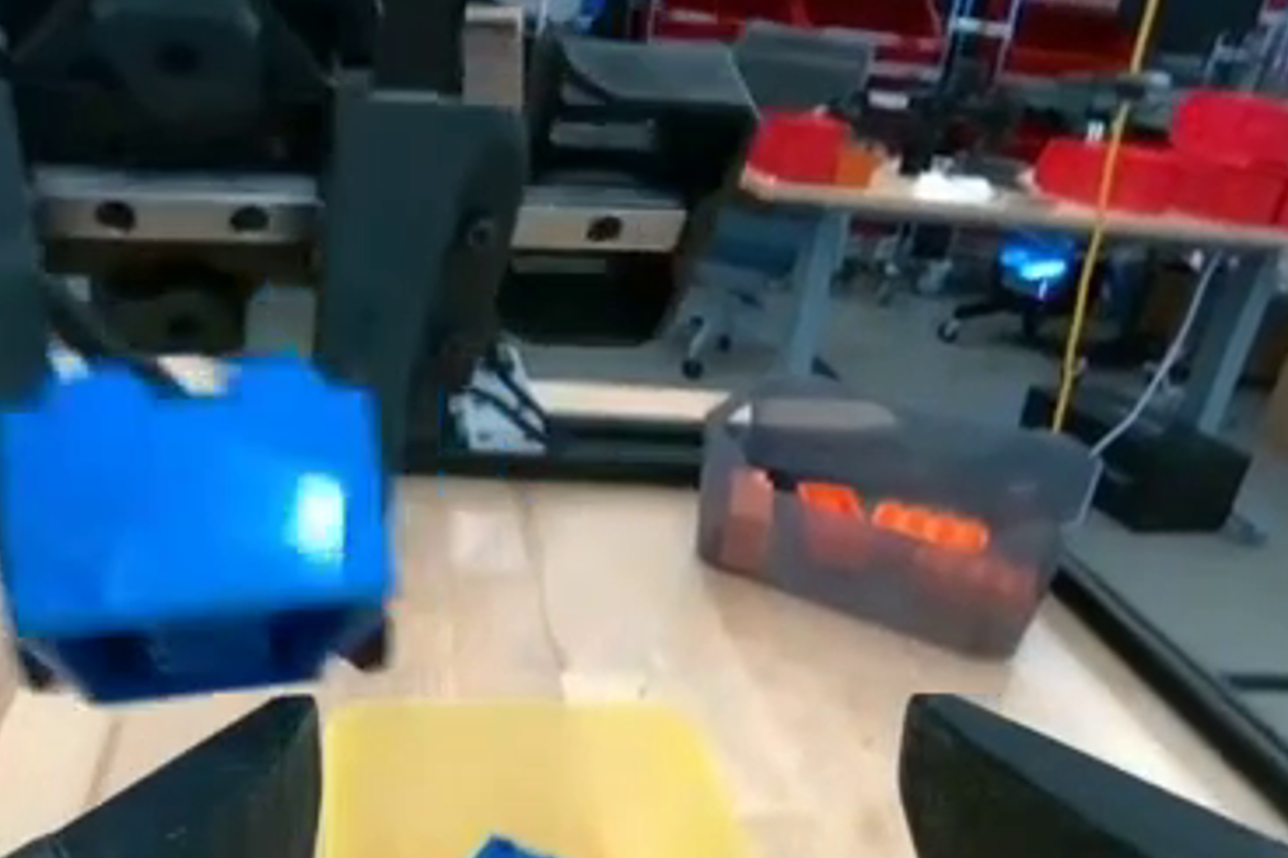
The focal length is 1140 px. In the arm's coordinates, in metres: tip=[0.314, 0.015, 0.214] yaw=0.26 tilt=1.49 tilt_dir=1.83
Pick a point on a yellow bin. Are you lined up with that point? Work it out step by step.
Yellow bin: pixel (575, 779)
Going straight down, the gripper lands: below the picture
Offset right in the picture ≈ 0.029 m
Offset up in the picture ≈ 0.231 m
Picture right, in the arm's axes = (cos(yaw), sin(yaw)) = (cos(0.26), sin(0.26)) = (0.966, 0.257)
Picture up, in the arm's axes = (-sin(yaw), cos(yaw)) = (-0.257, 0.966)
Move = offset right × picture right + offset up × picture up = 0.029 × (0.966, 0.257) + 0.231 × (-0.257, 0.966) = (-0.031, 0.231) m
Goal = tip + move = (0.314, 0.015) + (-0.031, 0.231) = (0.283, 0.246) m
Distance to move = √((-0.031)² + 0.231²) = 0.233 m
Lined up (within 0.02 m)? 0.233 ≥ 0.02, so no
